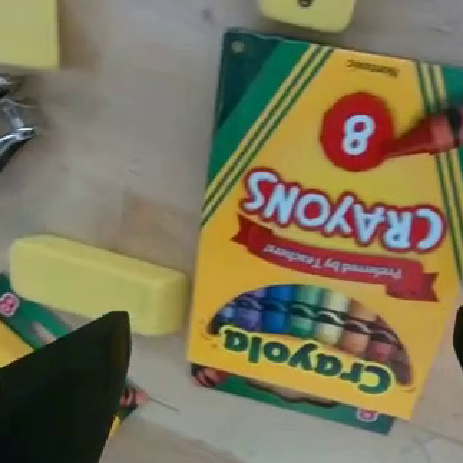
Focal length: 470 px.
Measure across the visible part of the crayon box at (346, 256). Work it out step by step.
True span ≈ 9.5 cm
Edges: (324, 399), (379, 55)
Span in the image = √((379 − 324)² + (399 − 55)²) = 348 px
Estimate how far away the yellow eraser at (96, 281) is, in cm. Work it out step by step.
True span ≈ 2.3 cm
Edges: (87, 316), (106, 251)
Span in the image = √((106 − 87)² + (316 − 251)²) = 68 px
Depth = focal length × true span ÷ span in the image = 470 × 2.3 ÷ 68 = 15.9 cm
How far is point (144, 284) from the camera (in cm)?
14.3
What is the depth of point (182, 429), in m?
0.177
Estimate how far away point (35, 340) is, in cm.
17.5
